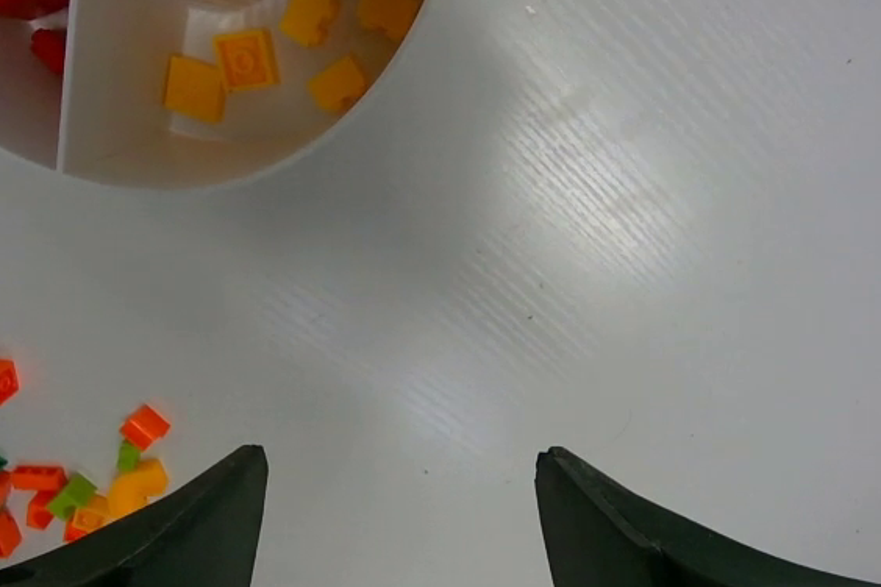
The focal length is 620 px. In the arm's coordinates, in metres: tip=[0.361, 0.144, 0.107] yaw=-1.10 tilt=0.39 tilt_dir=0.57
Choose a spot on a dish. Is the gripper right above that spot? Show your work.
Dish: pixel (213, 163)
Spot straight below the gripper: (413, 285)
Gap right in the image ~ -0.055 m
Gap up in the image ~ 0.059 m
Image right, in the arm's axes = (cos(yaw), sin(yaw)) = (cos(-1.10), sin(-1.10)) = (0.454, -0.891)
Image up, in the arm's axes = (-sin(yaw), cos(yaw)) = (0.891, 0.454)
Move = gap right * image right + gap up * image up = -0.055 * (0.454, -0.891) + 0.059 * (0.891, 0.454) = (0.028, 0.076) m
Goal = tip + move = (0.361, 0.144) + (0.028, 0.076) = (0.389, 0.220) m
Distance to move = sqrt(0.028**2 + 0.076**2) = 0.081 m
Lined up (within 0.02 m)? 0.081 >= 0.02, so no
